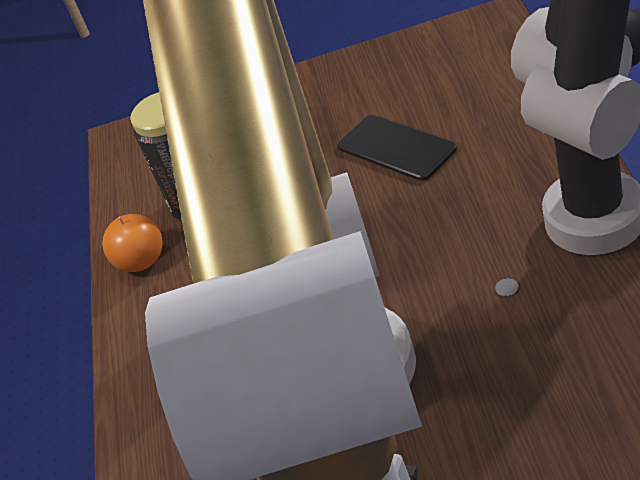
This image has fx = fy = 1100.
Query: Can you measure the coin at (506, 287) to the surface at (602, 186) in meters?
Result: 0.14
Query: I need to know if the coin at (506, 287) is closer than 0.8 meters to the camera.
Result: no
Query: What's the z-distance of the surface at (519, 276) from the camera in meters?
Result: 1.14
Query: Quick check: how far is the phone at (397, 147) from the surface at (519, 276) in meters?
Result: 0.27
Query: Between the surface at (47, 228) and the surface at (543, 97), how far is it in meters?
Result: 1.71
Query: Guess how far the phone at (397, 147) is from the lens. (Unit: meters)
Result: 1.33
